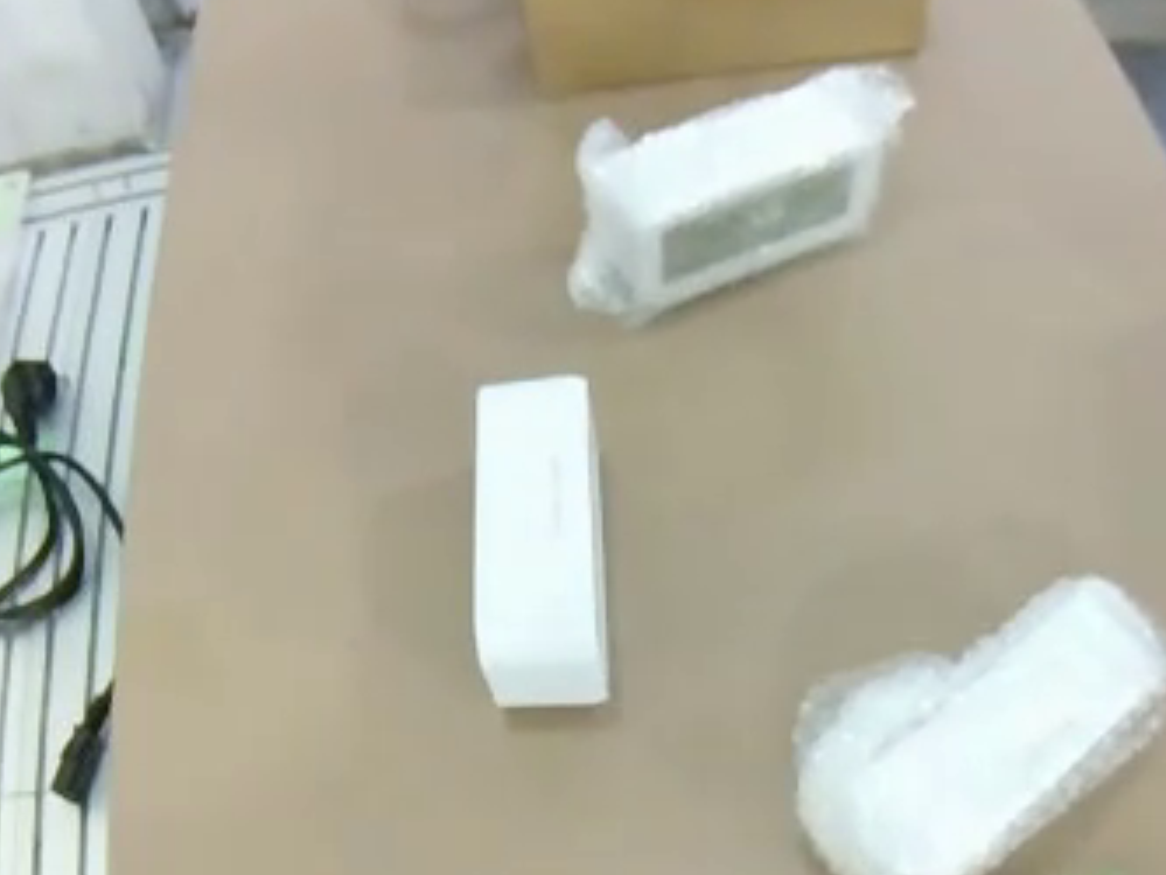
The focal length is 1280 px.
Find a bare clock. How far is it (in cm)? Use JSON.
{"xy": [544, 537], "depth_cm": 50.6}
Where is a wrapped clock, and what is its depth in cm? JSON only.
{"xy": [992, 736], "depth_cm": 44.5}
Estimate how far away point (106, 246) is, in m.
0.876
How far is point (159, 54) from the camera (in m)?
2.063
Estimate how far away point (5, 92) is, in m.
1.791
